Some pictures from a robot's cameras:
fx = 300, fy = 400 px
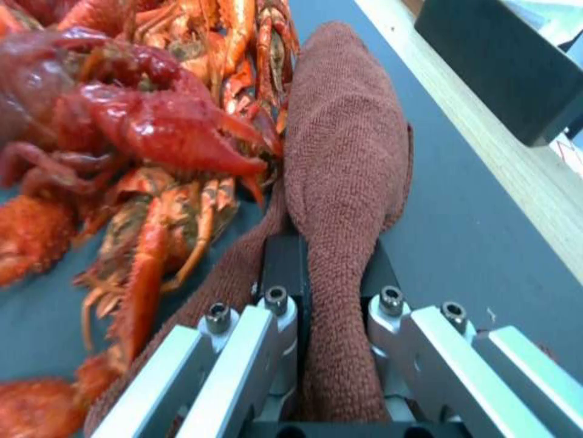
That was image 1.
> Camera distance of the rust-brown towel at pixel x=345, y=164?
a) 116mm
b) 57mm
a)
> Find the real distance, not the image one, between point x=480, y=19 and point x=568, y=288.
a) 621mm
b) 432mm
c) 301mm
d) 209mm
c)
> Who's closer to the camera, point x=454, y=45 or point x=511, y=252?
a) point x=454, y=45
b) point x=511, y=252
b)
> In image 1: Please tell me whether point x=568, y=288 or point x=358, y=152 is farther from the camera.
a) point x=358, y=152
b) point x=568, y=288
b)
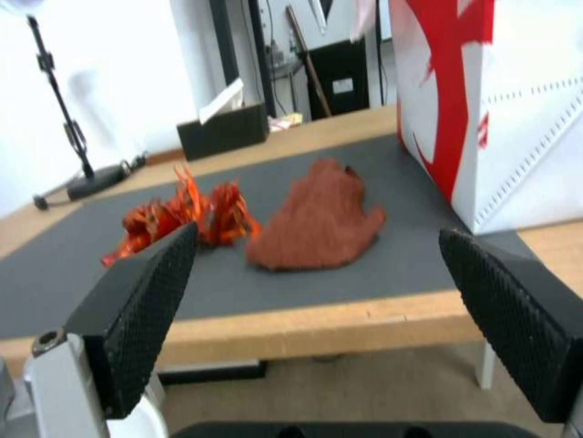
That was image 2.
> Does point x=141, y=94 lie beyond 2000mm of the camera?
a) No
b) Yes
a)
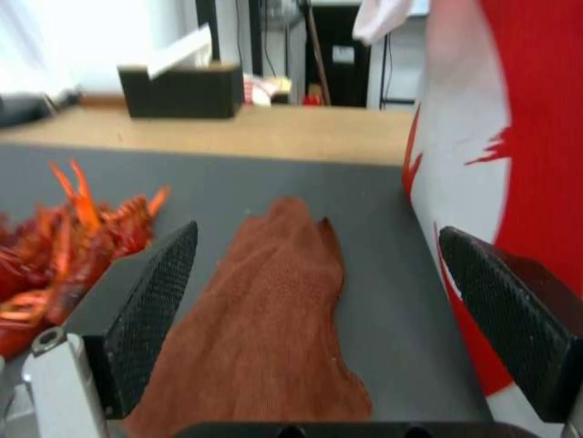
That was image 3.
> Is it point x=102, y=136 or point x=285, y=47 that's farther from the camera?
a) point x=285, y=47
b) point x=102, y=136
a)
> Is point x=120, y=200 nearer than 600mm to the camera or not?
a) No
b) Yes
b)
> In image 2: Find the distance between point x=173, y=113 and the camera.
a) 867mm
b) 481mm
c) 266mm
a)
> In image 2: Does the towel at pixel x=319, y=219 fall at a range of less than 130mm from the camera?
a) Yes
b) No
b)
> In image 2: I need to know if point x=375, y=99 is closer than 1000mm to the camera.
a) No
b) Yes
a)
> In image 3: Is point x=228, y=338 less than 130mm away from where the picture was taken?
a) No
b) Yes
a)
